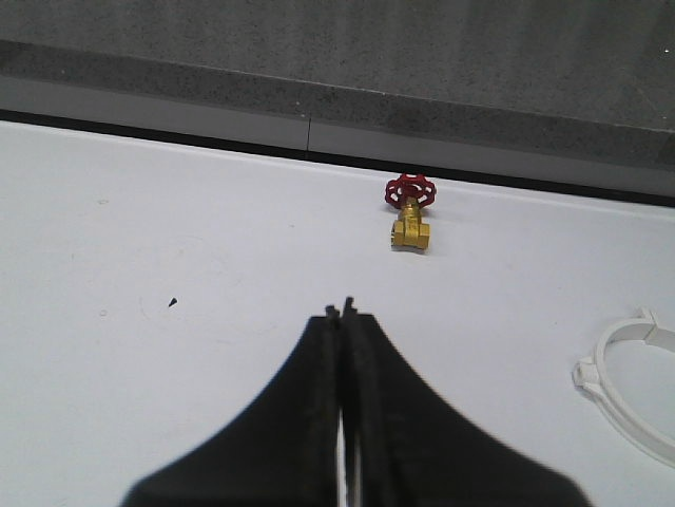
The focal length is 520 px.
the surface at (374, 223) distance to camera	527 mm.
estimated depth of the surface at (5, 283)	418 mm.
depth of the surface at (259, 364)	386 mm.
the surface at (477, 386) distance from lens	393 mm.
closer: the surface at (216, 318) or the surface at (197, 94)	The surface at (216, 318).
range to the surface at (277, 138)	587 mm.
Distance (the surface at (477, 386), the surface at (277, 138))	341 mm.
